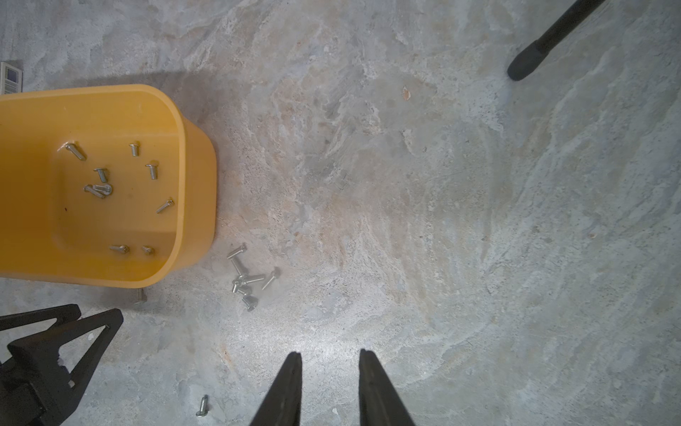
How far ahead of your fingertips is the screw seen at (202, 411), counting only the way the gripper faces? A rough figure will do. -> 9 cm
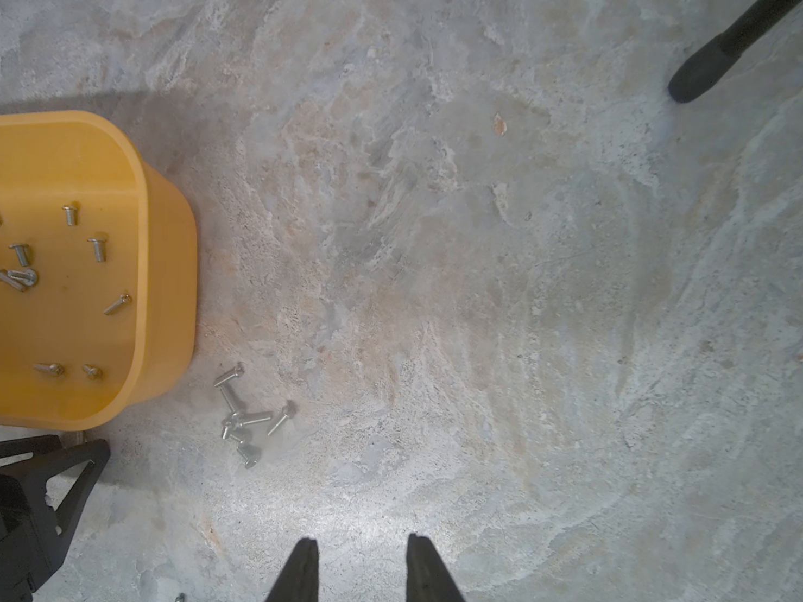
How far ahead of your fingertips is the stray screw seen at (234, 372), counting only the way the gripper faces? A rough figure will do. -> 16 cm
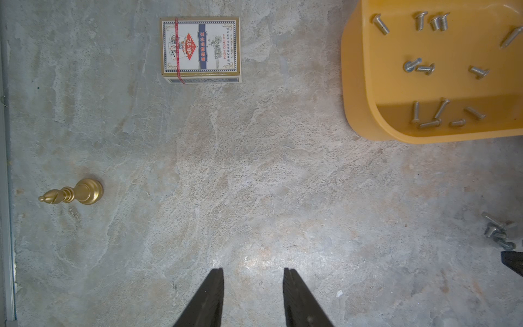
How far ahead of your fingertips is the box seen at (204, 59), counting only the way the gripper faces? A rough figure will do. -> 17 cm
